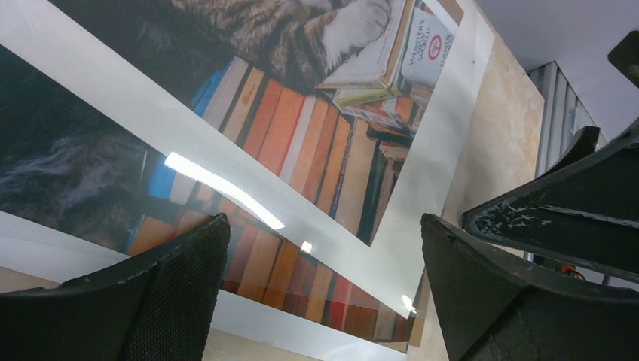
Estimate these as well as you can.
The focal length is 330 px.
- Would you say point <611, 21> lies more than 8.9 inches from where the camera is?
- Yes.
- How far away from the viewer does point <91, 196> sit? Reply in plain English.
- The photo places point <91, 196> at a depth of 5.0 inches.
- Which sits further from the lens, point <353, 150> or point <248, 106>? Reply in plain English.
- Comparing point <248, 106> with point <353, 150>, the object at greater depth is point <353, 150>.
